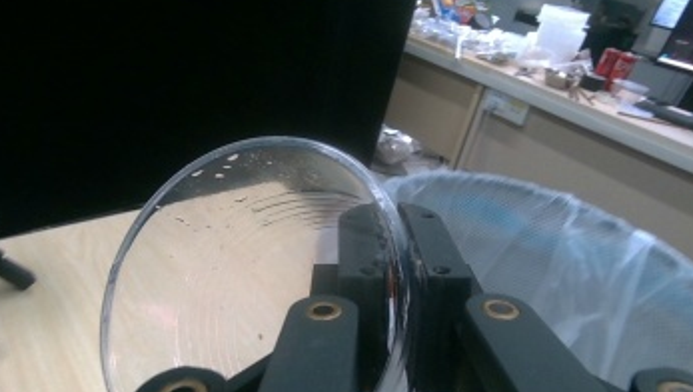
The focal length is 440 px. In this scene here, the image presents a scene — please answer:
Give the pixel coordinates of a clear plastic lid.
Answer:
(252, 271)

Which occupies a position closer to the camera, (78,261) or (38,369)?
(38,369)

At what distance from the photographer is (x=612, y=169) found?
133.6cm

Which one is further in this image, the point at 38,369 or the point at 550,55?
the point at 550,55

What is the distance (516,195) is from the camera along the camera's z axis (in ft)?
1.108

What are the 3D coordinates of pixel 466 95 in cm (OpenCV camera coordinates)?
(45.0, -37.8, 164.2)

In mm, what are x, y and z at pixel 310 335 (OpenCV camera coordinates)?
(-5, 21, 64)

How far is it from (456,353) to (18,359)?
1.635 ft

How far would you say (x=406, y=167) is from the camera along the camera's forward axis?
2.251 meters

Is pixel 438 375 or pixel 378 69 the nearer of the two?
pixel 438 375

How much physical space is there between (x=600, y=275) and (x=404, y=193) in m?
0.160

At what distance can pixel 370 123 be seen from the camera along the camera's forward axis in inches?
64.33

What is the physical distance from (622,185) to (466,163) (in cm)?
54.4

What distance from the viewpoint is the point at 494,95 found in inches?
60.76

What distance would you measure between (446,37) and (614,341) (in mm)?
1588

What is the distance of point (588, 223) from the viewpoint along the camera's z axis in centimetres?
32.3

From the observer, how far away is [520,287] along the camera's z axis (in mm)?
351

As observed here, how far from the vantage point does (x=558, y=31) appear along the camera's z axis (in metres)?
1.675
